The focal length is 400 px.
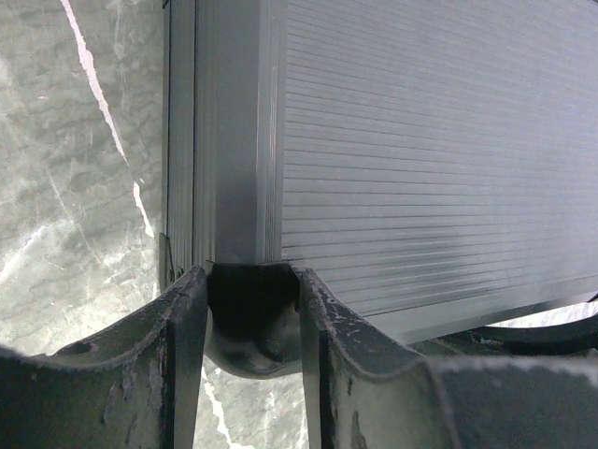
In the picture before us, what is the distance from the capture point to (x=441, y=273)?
0.195 meters

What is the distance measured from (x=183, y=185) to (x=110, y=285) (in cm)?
7.9

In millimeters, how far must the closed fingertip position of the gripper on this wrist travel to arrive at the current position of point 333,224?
36

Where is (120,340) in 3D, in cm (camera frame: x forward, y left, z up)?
(7.7, 3.5, -2.3)

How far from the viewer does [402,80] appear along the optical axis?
0.172 meters

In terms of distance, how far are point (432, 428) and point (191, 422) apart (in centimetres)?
9.2

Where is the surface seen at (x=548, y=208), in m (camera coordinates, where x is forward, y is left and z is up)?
(0.239, -0.142, 0.009)

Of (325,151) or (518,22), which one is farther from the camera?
(518,22)

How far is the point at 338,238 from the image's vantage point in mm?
160

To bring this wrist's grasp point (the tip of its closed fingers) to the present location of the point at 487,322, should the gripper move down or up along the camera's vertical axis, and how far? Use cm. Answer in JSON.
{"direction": "down", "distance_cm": 3.3}

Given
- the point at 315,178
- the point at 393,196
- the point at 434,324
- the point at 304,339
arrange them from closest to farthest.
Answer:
the point at 304,339 → the point at 315,178 → the point at 393,196 → the point at 434,324

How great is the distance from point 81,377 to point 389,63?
16.0cm

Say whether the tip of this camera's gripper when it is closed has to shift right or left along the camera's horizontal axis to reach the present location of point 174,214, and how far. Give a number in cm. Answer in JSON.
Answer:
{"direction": "left", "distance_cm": 4.1}

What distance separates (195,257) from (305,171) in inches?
2.07

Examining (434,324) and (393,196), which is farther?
(434,324)

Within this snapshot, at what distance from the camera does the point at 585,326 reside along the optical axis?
0.218 meters

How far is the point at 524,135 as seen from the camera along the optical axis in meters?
0.220

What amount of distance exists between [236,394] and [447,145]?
7.48 inches

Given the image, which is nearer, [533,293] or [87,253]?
[87,253]

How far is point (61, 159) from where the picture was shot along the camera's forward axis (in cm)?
18.7

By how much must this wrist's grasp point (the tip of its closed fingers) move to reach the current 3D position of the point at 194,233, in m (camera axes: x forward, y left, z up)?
(0.005, 0.024, 0.015)

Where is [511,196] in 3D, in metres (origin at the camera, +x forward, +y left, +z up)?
(0.219, -0.111, 0.014)

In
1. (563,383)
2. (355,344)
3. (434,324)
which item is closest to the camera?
(563,383)

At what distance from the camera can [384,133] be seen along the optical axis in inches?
6.65

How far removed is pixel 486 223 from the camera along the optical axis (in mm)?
209

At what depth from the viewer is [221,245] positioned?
0.138 metres
